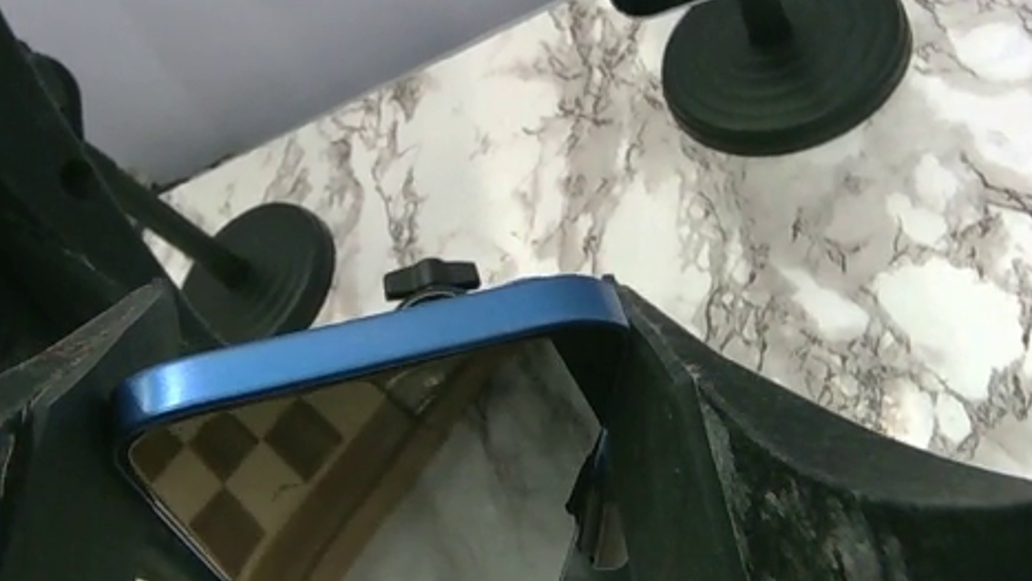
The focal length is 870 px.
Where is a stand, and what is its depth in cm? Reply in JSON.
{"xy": [774, 67], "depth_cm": 40.0}
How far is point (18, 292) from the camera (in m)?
0.172
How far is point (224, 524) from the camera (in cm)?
12.6
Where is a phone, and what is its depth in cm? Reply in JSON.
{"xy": [370, 471], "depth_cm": 12.5}
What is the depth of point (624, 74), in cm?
47.1
